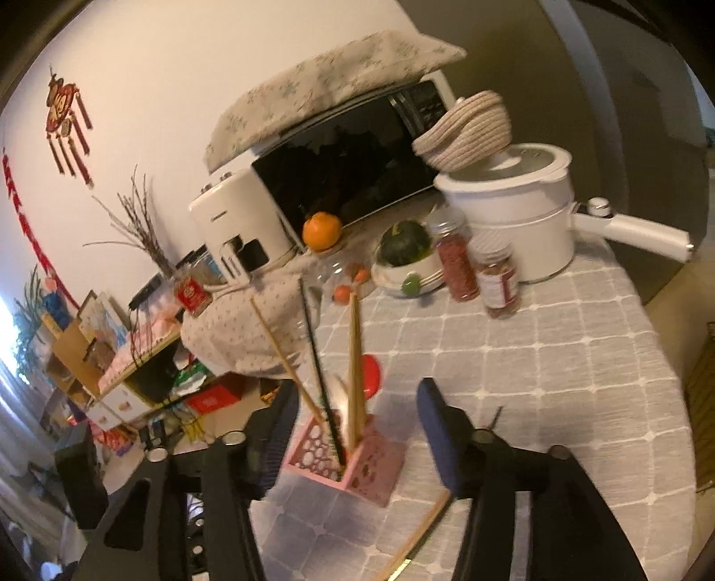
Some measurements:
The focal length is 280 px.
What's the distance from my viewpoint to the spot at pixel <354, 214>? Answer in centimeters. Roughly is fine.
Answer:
Close to 59 cm.
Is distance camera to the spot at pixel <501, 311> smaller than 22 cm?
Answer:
No
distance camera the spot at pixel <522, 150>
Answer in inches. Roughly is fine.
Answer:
It's about 14 in away.
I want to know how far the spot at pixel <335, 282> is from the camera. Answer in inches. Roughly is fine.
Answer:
The spot at pixel <335, 282> sits about 23 in away.
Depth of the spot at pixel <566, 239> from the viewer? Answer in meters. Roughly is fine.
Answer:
Roughly 0.32 m from the viewpoint.
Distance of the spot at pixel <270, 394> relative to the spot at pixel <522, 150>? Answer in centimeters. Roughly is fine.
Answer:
Best guess: 86 cm.
